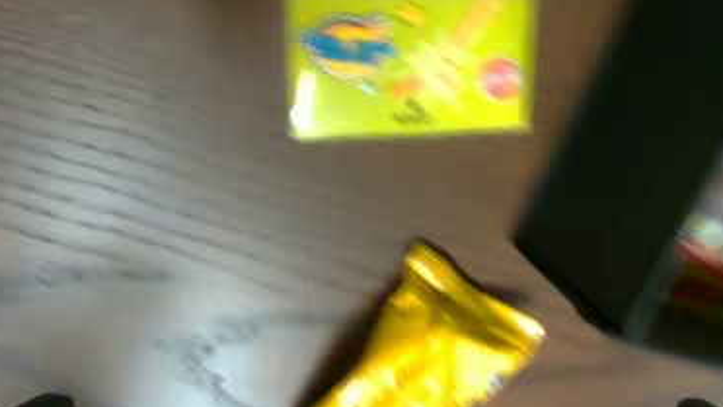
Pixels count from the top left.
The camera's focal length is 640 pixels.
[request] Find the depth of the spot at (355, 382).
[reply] 9.8 inches
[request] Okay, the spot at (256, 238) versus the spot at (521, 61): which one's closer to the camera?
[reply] the spot at (521, 61)
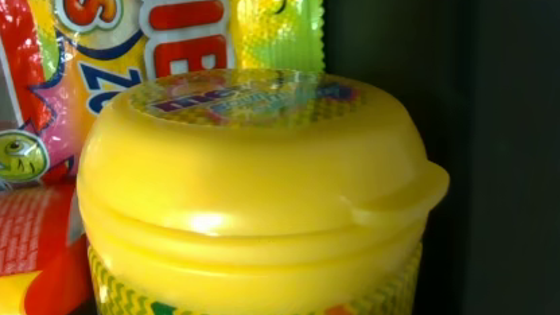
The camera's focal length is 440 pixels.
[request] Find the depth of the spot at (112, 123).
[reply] 2.7 inches
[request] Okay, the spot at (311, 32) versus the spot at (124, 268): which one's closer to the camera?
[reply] the spot at (124, 268)
